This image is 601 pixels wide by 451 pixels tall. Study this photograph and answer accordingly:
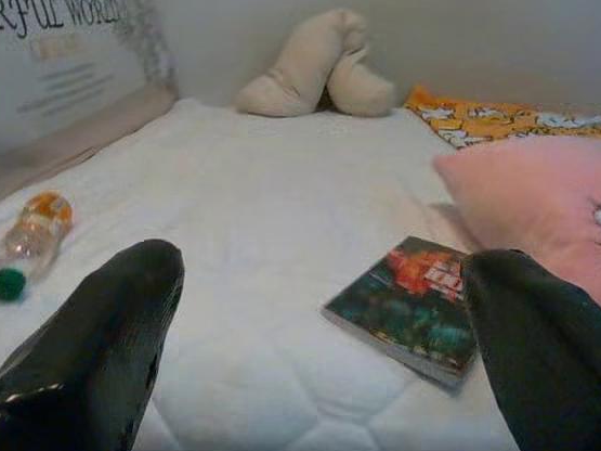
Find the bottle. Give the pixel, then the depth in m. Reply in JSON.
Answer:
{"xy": [28, 241], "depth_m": 0.483}

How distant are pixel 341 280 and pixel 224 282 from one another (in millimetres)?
131

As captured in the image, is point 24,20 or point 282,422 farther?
point 24,20

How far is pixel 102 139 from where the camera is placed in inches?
36.76

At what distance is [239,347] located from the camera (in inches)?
16.21

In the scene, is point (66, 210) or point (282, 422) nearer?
point (282, 422)

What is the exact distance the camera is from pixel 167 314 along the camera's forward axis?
0.094 metres

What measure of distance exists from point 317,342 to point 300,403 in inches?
2.36

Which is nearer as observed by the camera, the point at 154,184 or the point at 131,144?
the point at 154,184

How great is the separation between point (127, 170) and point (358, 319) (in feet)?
1.864

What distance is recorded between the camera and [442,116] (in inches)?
47.62

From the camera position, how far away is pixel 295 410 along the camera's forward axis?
37.6 centimetres

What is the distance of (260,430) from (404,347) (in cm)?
14.4

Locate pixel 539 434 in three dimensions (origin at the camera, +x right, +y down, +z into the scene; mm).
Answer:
(39, 34, 74)

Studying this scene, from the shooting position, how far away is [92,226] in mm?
597

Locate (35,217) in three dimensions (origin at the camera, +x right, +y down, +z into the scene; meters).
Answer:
(-0.318, -0.010, 0.516)

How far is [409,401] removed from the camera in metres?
0.376

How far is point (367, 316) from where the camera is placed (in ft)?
1.424
